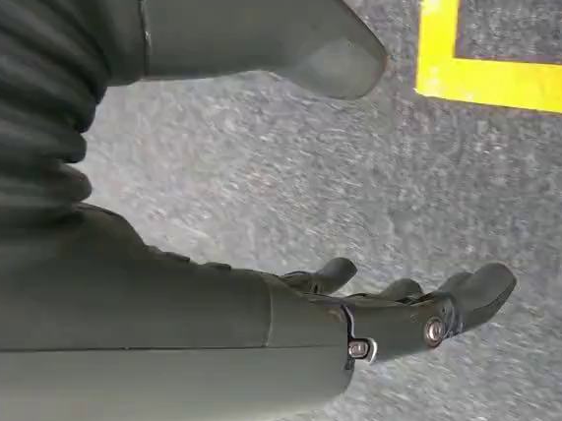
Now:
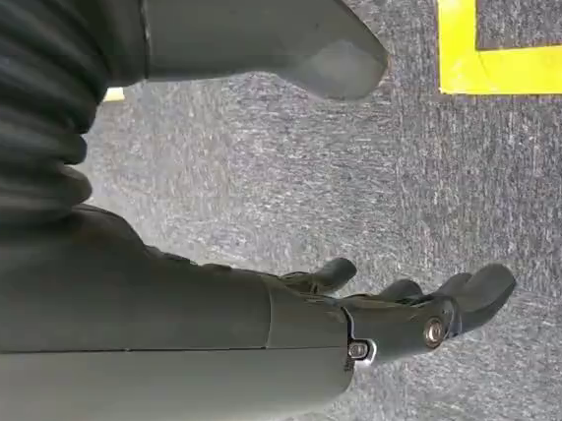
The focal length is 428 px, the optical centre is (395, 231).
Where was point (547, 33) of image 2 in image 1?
[522, 50]
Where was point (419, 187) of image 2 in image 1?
[387, 182]
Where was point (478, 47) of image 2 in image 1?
[456, 54]
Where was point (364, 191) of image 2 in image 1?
[333, 180]
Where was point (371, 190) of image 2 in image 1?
[340, 180]
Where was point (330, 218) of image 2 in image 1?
[296, 204]
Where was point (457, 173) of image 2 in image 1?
[424, 173]
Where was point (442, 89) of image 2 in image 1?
[417, 90]
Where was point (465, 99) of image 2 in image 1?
[438, 103]
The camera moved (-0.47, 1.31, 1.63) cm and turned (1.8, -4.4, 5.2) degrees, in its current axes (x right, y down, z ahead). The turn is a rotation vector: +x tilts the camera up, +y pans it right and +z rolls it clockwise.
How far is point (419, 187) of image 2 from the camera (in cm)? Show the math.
In image 1: (387, 182)
Lens distortion: small
With the camera's turn undone = (387, 182) rotated by (-1.8, 4.4, -5.2) degrees = (416, 195)
Disparity in y = 195 - 187 = 8 px, too small to triangulate
Estimated depth: about 69.6 cm
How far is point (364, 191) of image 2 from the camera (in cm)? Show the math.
In image 1: (333, 180)
Lens distortion: small
With the camera's turn undone = (333, 180) rotated by (-1.8, 4.4, -5.2) degrees = (363, 198)
Disparity in y = 198 - 191 = 7 px, too small to triangulate
Estimated depth: about 77.1 cm
